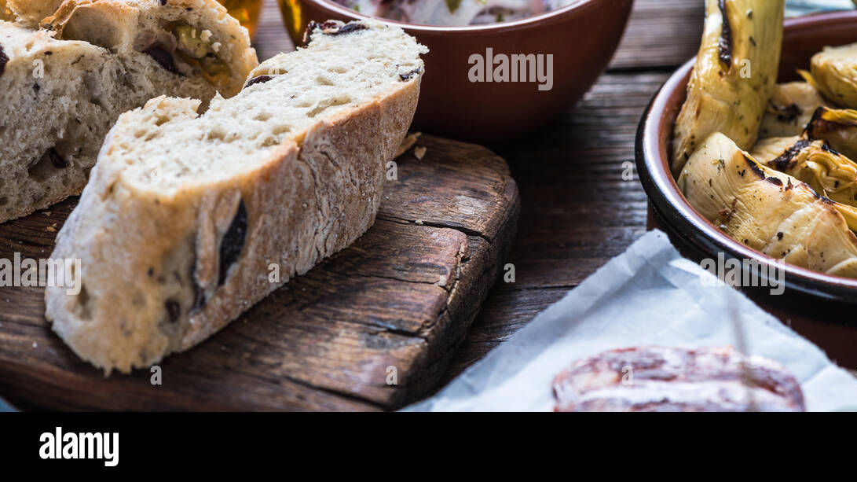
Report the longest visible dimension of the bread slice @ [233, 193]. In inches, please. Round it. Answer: 5 inches.
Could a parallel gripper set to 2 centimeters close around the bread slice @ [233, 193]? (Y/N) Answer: N.
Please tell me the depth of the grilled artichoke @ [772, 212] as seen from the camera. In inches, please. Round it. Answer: 18 inches.
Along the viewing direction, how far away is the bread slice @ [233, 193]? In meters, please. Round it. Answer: 0.43 meters.
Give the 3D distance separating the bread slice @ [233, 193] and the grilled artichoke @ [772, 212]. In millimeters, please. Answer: 140 millimeters.
